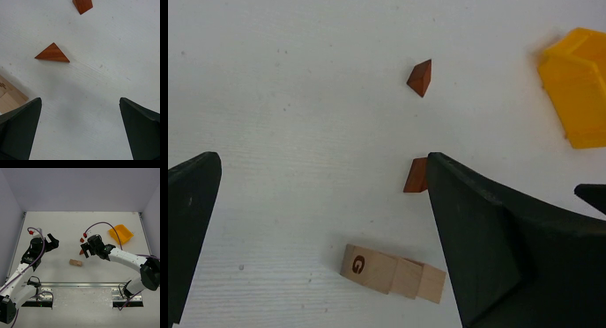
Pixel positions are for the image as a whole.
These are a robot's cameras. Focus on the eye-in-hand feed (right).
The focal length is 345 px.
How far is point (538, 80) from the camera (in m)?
0.555
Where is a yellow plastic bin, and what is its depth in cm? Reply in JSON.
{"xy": [584, 86], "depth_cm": 51.2}
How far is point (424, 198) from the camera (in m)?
0.396
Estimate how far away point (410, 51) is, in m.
0.434
